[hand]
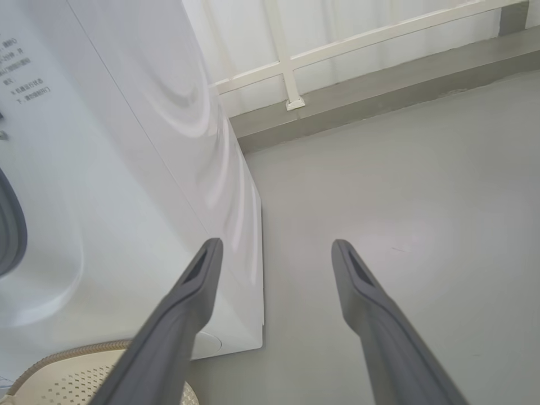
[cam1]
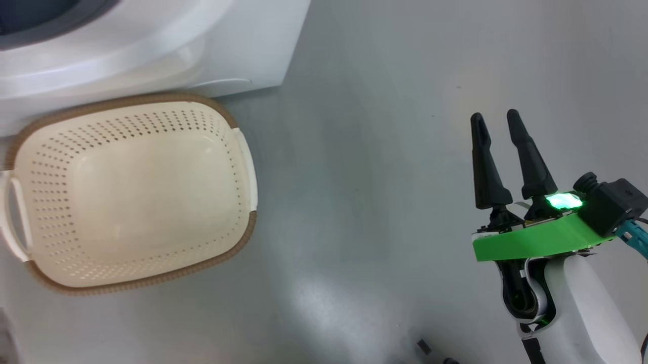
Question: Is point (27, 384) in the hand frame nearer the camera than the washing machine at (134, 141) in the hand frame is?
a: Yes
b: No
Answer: b: No

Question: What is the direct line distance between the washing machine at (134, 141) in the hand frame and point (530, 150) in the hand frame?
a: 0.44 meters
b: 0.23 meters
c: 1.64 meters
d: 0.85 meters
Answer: d: 0.85 meters

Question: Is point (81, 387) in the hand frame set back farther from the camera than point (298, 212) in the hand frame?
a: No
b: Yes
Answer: a: No

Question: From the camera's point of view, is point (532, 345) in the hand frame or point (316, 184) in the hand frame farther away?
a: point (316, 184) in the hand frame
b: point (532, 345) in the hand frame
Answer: a: point (316, 184) in the hand frame

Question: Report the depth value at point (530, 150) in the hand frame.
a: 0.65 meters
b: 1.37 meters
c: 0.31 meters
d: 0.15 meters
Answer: a: 0.65 meters

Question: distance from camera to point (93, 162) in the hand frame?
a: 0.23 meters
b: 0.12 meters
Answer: a: 0.23 meters

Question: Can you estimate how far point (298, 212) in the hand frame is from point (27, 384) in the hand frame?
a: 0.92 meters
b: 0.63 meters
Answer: b: 0.63 meters

